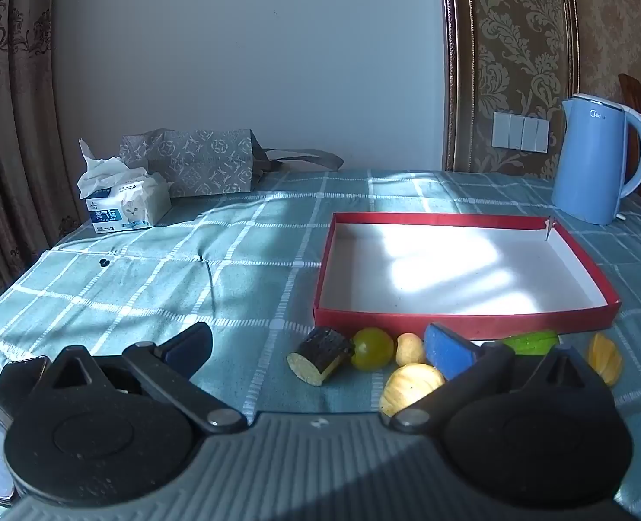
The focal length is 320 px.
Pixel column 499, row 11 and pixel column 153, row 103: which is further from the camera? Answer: pixel column 153, row 103
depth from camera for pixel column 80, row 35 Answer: 63.3 centimetres
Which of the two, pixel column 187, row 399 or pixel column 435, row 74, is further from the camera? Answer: pixel column 435, row 74
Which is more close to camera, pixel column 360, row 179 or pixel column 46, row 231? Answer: pixel column 360, row 179
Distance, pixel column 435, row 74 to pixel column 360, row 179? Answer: 36.1 centimetres
